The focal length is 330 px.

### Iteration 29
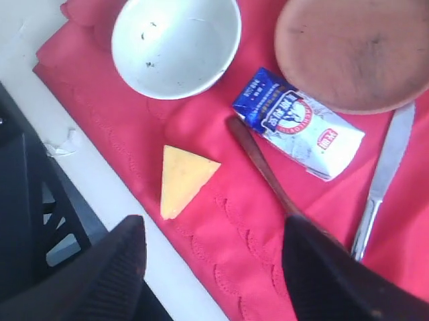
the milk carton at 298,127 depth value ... 26.7 cm
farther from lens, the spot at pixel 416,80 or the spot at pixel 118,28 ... the spot at pixel 118,28
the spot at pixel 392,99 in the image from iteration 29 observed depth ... 28.8 cm

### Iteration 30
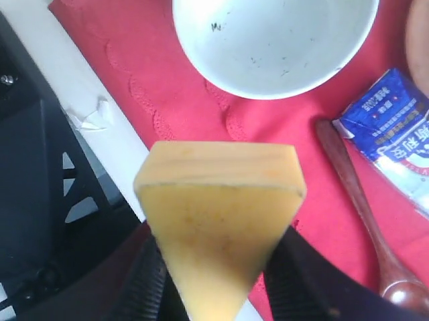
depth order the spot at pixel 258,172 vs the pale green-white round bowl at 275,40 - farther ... the pale green-white round bowl at 275,40
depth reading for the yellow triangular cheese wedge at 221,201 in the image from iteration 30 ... 8.6 cm

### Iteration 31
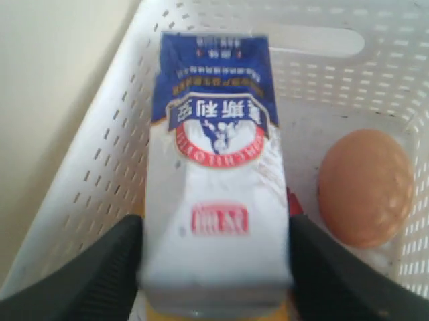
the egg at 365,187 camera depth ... 14.7 cm
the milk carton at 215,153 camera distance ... 10.6 cm
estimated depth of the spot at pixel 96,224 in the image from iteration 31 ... 15.3 cm
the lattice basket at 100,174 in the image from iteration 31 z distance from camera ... 14.9 cm
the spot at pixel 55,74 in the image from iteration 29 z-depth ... 39.4 cm
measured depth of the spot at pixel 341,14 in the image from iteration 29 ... 31.9 cm
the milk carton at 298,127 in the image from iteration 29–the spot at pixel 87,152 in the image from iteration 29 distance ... 23.5 cm
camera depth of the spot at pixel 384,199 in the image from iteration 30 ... 24.6 cm
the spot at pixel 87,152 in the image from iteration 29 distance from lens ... 37.1 cm
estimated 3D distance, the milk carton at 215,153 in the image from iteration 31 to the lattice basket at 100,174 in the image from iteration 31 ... 6.8 cm
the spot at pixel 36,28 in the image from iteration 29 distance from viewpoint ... 41.9 cm
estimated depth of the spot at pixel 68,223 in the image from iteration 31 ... 13.8 cm
